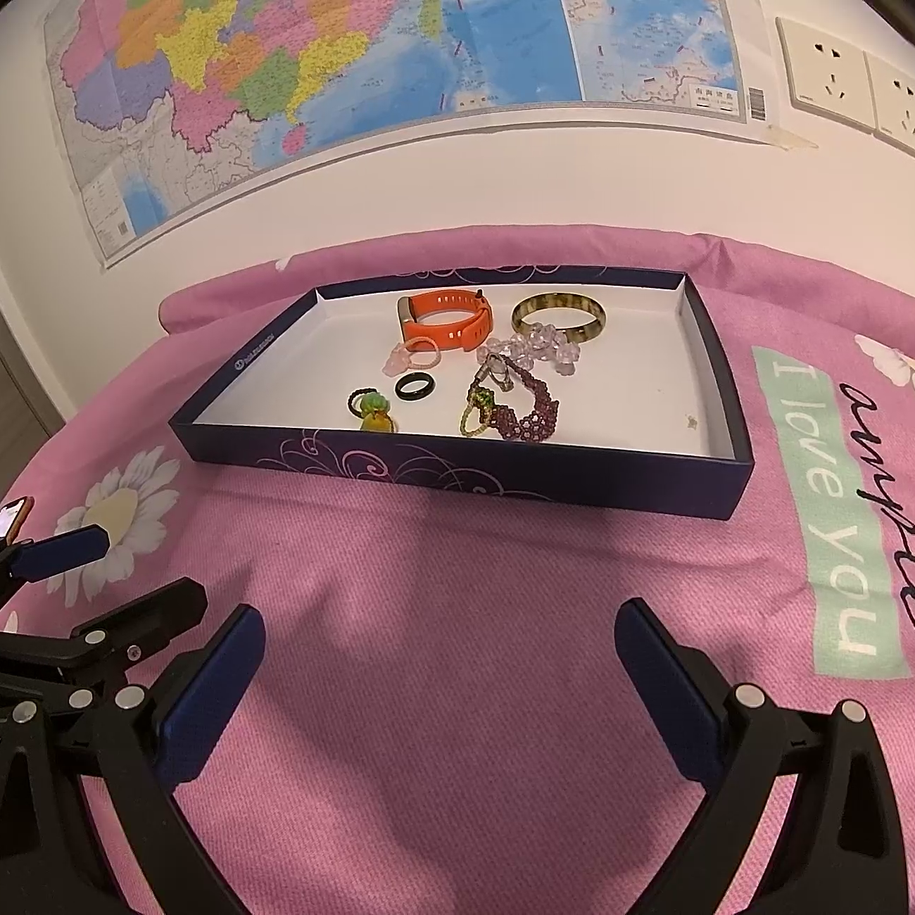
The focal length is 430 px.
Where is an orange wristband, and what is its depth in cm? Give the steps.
Position in the image: (468, 331)
Edges: (399, 320), (492, 320)
Size in the image = 492 - 399 = 93 px
Real size ~ 5.8 cm
Depth = focal length * real size / size in the image = 430 * 5.8 / 93 = 26.8 cm
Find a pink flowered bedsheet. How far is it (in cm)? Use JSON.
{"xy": [440, 738], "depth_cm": 11.4}
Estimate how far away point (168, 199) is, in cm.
39.9
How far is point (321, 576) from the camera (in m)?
0.17
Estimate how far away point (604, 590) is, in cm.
13.6
